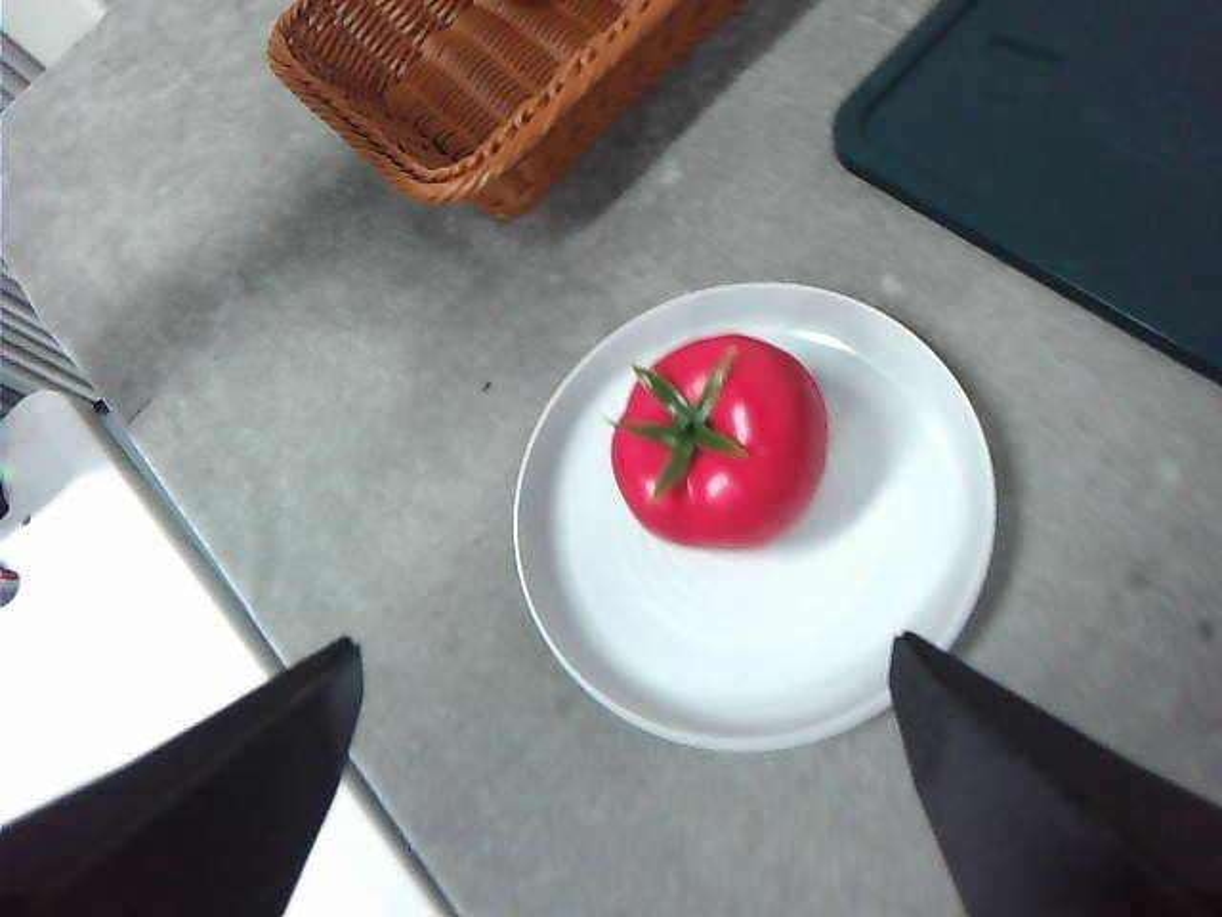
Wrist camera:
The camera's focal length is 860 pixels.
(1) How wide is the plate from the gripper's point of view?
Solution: 0.185 m.
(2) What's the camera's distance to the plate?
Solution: 0.316 m.
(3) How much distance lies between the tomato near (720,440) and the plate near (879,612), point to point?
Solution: 0.091 m.
